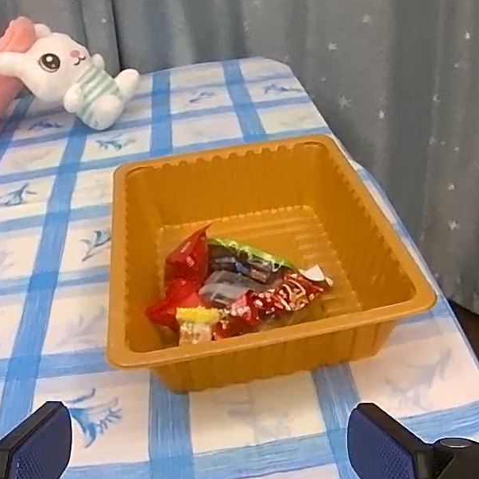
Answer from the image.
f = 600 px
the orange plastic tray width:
208 mm.
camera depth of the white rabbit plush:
714 mm.
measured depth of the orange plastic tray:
570 mm.
